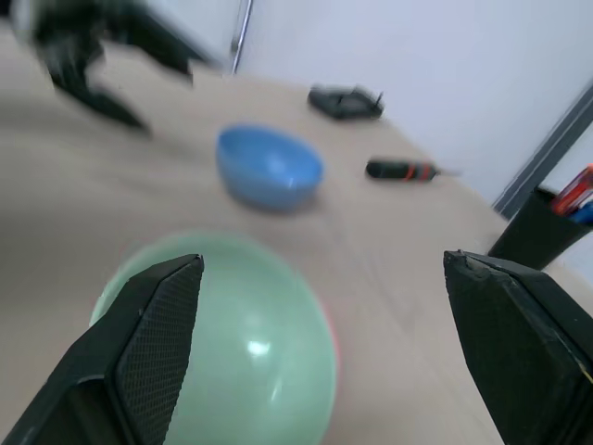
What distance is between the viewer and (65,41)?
27.3cm

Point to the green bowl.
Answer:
(233, 344)

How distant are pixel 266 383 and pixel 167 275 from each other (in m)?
0.20

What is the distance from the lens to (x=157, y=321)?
7.0 centimetres

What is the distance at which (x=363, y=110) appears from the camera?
2.567 feet

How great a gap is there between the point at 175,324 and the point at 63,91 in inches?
11.92

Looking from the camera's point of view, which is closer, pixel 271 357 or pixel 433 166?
pixel 271 357

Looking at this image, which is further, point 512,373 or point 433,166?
point 433,166

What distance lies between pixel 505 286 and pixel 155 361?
7.0 cm

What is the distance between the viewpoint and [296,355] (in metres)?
0.26

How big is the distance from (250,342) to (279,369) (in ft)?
0.10

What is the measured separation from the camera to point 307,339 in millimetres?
263

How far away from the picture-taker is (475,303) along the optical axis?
0.08 metres

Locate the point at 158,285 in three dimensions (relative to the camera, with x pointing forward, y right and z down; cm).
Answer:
(7.4, -2.7, 1.3)

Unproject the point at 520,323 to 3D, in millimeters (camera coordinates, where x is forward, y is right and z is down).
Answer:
(67, 42, 19)

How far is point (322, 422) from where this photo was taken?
0.730 feet

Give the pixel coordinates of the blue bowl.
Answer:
(270,167)

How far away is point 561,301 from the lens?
6.7 cm

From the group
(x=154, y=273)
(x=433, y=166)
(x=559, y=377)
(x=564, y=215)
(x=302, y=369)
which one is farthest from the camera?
(x=433, y=166)
